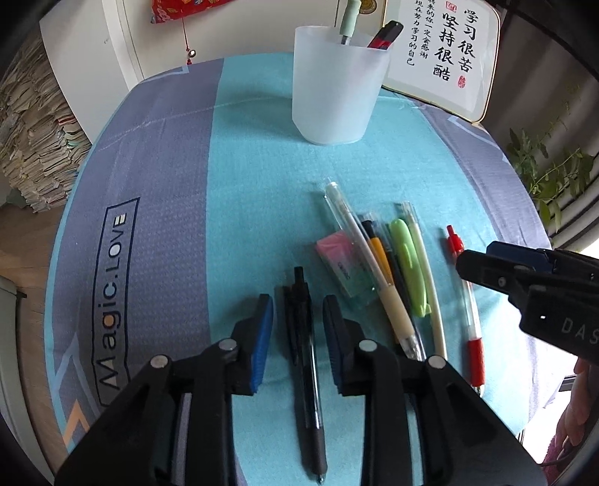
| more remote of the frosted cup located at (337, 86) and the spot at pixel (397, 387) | frosted cup located at (337, 86) |
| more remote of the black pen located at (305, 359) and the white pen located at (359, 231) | white pen |
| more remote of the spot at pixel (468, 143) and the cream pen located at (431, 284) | spot at pixel (468, 143) |
